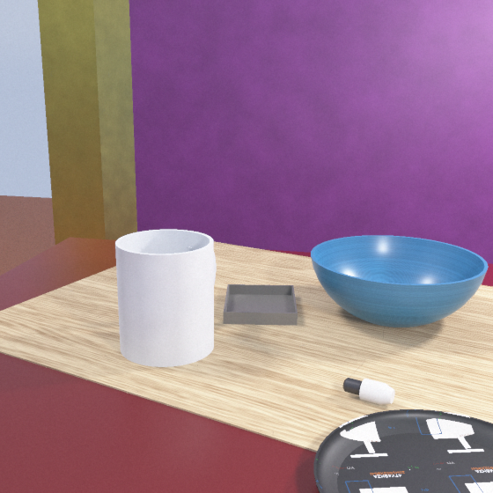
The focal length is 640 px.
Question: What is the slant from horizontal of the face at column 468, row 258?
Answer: 75 degrees

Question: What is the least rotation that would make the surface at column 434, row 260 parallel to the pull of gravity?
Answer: 24 degrees

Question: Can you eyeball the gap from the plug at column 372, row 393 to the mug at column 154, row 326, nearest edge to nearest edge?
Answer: 120 mm

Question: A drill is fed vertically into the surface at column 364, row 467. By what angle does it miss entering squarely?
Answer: 0 degrees

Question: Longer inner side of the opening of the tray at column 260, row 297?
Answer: 75 mm

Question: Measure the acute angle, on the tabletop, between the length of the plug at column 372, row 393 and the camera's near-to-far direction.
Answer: 60 degrees

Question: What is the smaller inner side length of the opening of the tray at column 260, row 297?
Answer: 65 mm

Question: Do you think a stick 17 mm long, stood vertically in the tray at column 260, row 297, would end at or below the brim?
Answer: No

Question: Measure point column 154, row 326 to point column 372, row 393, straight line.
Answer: 172 mm

